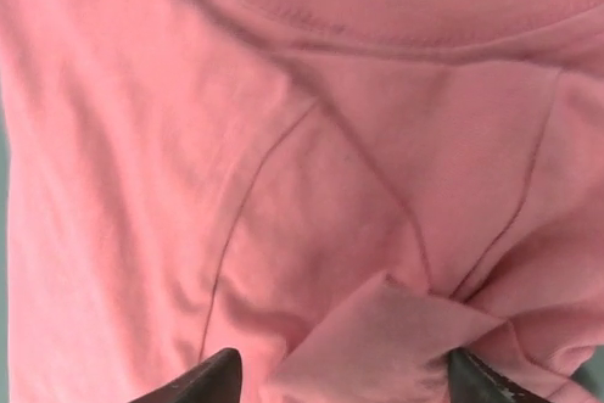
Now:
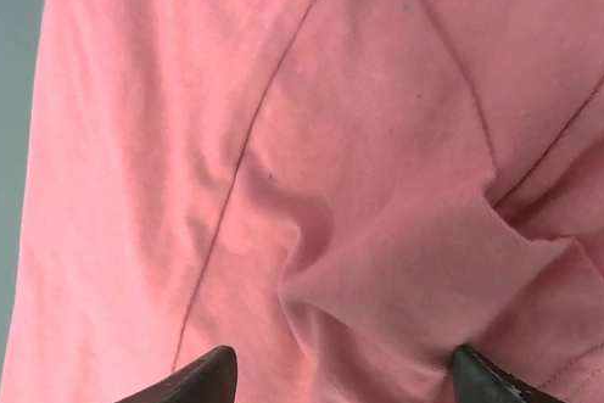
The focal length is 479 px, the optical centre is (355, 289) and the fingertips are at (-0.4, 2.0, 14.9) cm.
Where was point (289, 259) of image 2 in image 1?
[270, 366]
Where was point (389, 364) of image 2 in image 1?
out of view
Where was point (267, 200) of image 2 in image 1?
[246, 319]
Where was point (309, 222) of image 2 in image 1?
[286, 333]
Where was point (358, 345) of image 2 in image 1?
out of view
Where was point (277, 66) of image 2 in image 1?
[239, 209]
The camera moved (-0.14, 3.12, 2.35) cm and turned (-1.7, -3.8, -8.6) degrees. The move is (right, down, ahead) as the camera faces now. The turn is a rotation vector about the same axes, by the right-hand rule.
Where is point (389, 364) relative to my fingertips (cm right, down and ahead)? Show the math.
Same point in image 1: out of view, so can't triangulate
Estimated depth ≈ 14.9 cm
Right of the camera = (x - centre x) · depth / focal length = (389 - 355) · 14.9 / 479 = 1.1 cm
Down from the camera = (y - centre y) · depth / focal length = (364 - 289) · 14.9 / 479 = 2.3 cm
Offset = (right, down, depth) - fingertips = (1.1, 2.3, 14.9) - (-0.4, 2.0, 14.9) = (1.5, 0.3, 0.0) cm
Between the fingers? yes
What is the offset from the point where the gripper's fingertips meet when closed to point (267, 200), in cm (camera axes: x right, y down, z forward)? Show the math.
Same point in image 1: (246, 319)
Lens distortion: small
Without the rotation = (246, 319) rotated by (1.7, 3.8, 8.6) degrees = (277, 290)
Shift in y = 290 - 200 = 90 px
Pixels from centre = 290 - 289 = 1 px
Depth = (focal length · move down - pixels from centre · move ahead) / shift = (479 · 3.12 - 1 · 2.35) / 90 = (1494.48 - 2.35) / 90 = 1492.13 / 90 = 16.6 cm
Right of the camera = (x - centre x) · depth / focal length = (267 - 355) · 16.6 / 479 = -3.0 cm
Down from the camera = (y - centre y) · depth / focal length = (200 - 289) · 16.6 / 479 = -3.1 cm
Offset = (right, down, depth) - fingertips = (-3.0, -3.1, 16.6) - (-0.4, 2.0, 14.9) = (-2.6, -5.1, 1.7) cm
Between the fingers? no
